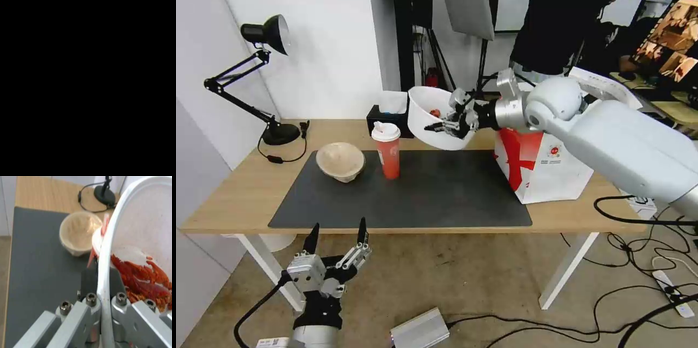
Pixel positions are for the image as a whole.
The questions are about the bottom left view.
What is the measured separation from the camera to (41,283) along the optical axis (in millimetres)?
411

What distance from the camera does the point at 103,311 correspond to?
9.4 centimetres

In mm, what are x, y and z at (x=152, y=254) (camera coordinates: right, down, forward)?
(112, -10, 216)

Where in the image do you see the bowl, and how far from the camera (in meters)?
[170, 223], 0.197 meters

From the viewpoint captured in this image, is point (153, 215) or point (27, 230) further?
point (27, 230)

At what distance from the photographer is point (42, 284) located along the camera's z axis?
16.13 inches

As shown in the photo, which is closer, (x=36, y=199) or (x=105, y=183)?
(x=36, y=199)

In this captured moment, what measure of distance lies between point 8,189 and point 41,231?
887 mm

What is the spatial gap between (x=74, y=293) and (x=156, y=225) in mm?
298

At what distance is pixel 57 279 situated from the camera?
1.432ft

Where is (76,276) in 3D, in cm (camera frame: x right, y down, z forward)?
(-3.4, 3.9, 46.6)

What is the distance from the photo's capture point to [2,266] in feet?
3.99

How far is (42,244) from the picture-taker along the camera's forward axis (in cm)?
49.2

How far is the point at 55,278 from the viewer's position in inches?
17.13

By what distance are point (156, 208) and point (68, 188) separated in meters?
0.68

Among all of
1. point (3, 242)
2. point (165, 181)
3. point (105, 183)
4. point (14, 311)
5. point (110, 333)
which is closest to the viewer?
point (110, 333)

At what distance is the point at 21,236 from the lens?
480 millimetres

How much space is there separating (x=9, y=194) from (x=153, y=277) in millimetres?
1346
